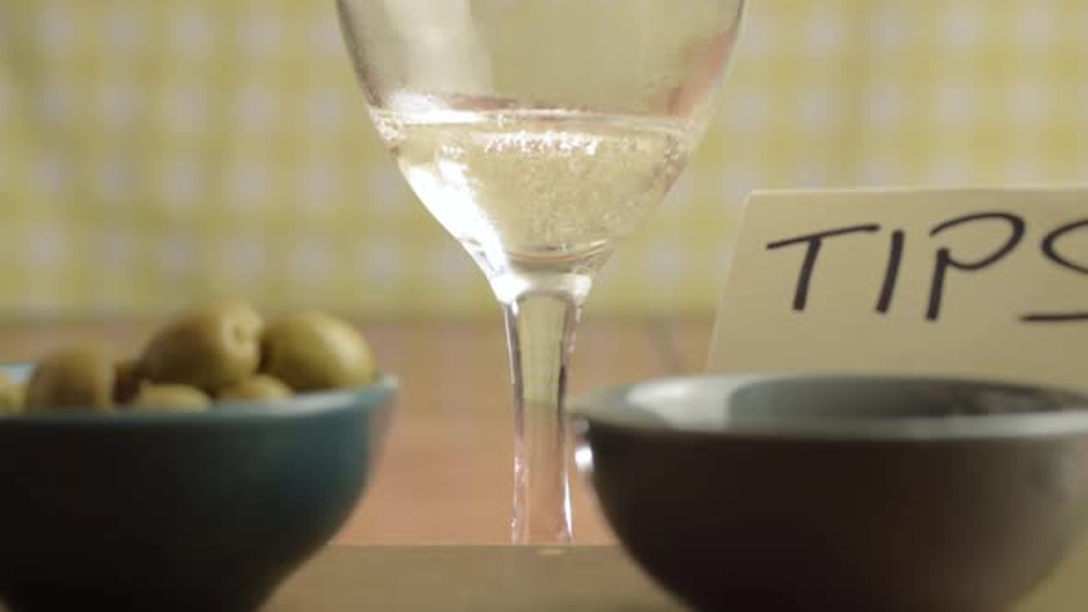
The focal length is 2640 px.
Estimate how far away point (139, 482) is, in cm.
39.9
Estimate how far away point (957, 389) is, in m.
0.43
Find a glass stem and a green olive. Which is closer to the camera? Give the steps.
Glass stem: pixel (541, 413), depth ≈ 54.5 cm
Green olive: pixel (205, 347), depth ≈ 41.5 cm
Depths: 41.5 < 54.5
Closer: green olive
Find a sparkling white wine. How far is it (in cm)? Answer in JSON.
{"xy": [535, 174], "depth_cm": 53.6}
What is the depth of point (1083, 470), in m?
0.40
